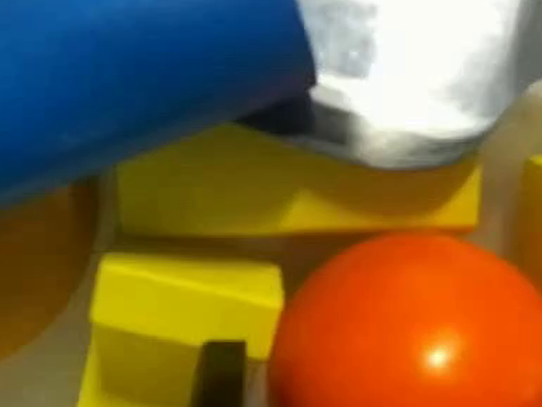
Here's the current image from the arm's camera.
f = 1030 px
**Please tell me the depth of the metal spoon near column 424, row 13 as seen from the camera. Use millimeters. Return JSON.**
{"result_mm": 158}

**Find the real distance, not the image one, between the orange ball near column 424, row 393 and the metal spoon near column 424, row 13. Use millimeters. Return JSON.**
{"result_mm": 57}

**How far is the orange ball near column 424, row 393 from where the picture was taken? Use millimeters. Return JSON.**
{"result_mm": 147}

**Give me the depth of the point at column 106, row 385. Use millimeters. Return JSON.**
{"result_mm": 171}

